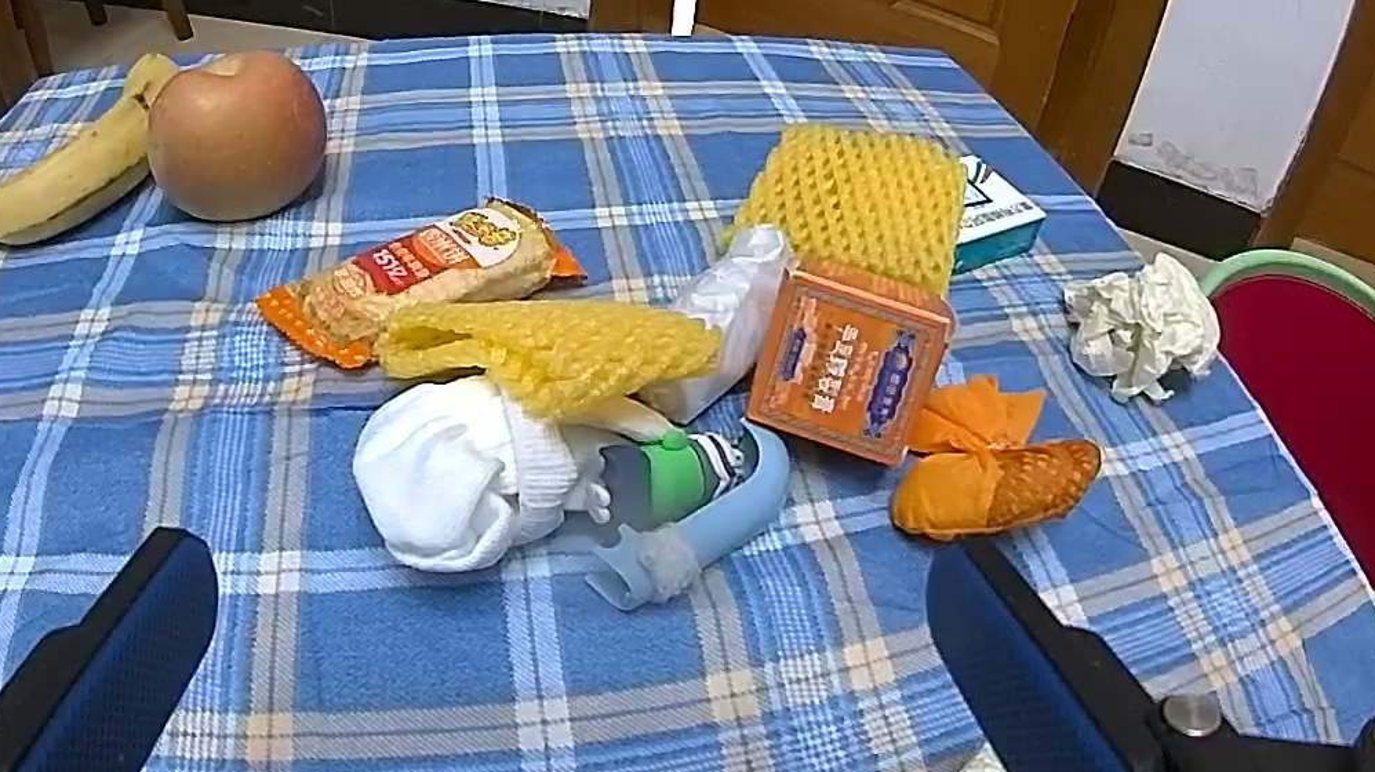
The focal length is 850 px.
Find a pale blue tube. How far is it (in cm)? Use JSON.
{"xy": [699, 520], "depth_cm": 21.0}
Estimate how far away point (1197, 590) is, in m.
0.205
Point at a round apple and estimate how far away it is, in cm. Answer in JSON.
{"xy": [237, 138], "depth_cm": 28.8}
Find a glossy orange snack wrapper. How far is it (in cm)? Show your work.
Pixel: (424, 279)
Edge pixels: (288, 338), (548, 232)
Apparent size = √((548 − 288)² + (338 − 232)²) = 281 px
Real size ≈ 9.5 cm
Distance = focal length × real size ÷ apparent size = 850 × 9.5 ÷ 281 = 28.7 cm
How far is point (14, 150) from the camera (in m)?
0.360
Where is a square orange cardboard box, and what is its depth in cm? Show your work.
Pixel: (847, 361)
Edge pixels: (823, 446), (875, 280)
Apparent size = √((875 − 823)² + (446 − 280)²) = 174 px
Real size ≈ 4.8 cm
Distance = focal length × real size ÷ apparent size = 850 × 4.8 ÷ 174 = 23.4 cm
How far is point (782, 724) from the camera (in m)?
0.183
